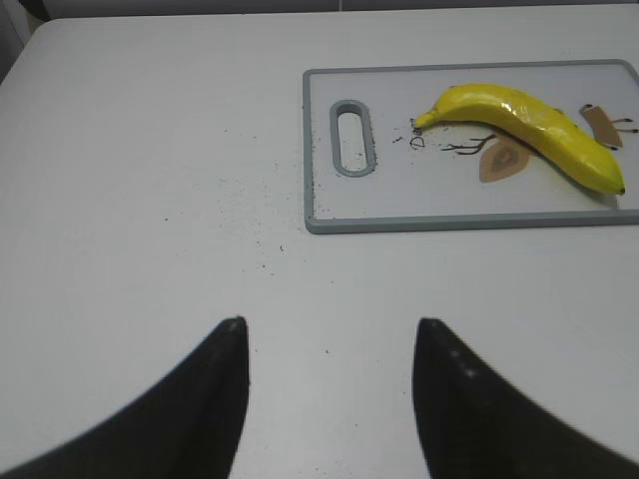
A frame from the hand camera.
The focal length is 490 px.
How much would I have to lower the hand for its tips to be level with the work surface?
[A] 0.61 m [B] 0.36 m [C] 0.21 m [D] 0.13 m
C
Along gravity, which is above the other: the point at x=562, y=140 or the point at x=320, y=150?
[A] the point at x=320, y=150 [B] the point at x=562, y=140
B
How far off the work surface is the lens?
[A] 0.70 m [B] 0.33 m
B
